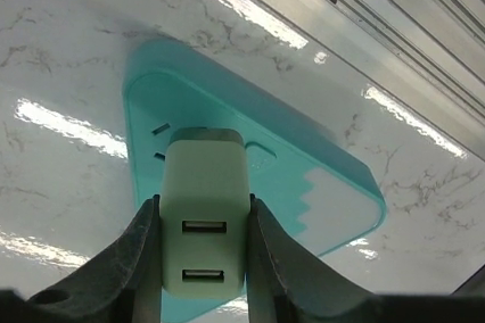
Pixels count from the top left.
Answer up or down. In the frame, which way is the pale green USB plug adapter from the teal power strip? down
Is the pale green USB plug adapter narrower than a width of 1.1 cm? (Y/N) N
